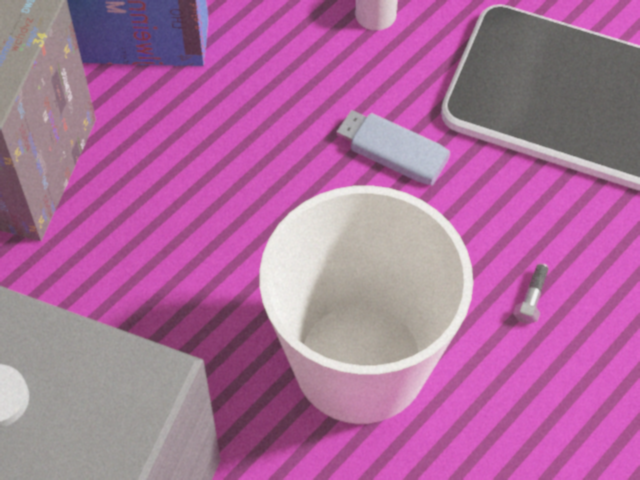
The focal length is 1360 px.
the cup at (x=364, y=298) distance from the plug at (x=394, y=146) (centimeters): 8
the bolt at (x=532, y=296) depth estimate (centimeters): 58
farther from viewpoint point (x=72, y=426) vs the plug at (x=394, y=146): plug at (x=394, y=146)
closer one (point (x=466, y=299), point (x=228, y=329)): point (x=466, y=299)
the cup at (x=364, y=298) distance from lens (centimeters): 58
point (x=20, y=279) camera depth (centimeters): 60
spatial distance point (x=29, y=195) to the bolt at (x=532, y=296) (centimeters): 22
